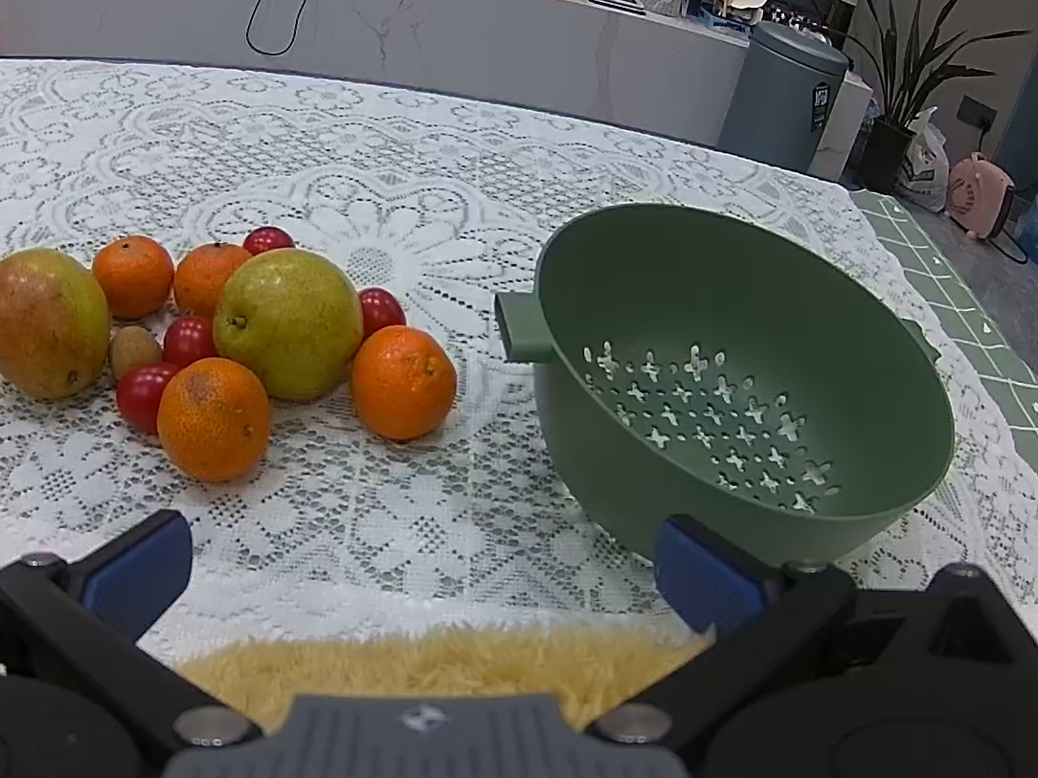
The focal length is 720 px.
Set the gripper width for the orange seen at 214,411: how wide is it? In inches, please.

1.7 in.

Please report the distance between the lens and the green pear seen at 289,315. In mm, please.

285 mm.

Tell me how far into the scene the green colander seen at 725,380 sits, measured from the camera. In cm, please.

36.8 cm.

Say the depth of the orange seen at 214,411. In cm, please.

25.7 cm.

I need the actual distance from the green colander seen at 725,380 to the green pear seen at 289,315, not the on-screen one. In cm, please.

23.5 cm.

